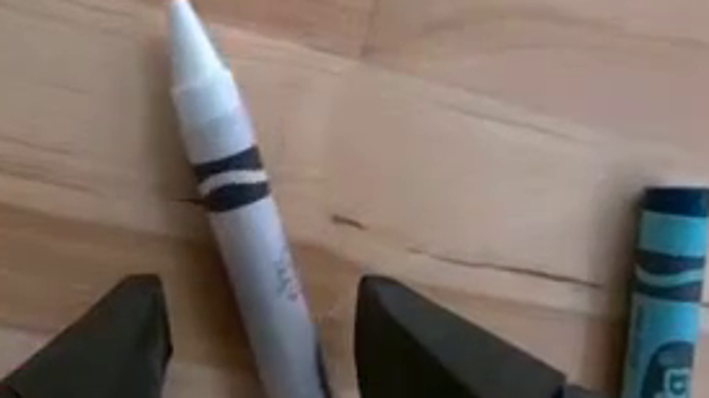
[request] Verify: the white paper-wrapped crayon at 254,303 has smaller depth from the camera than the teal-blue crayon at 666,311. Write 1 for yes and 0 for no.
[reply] 1
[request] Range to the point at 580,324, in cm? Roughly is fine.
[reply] 13 cm
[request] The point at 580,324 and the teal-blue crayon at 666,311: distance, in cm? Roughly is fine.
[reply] 1 cm
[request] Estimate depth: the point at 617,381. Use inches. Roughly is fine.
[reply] 5 in
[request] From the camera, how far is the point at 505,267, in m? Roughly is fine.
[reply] 0.12 m
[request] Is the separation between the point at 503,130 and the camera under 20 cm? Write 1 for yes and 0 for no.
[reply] 1
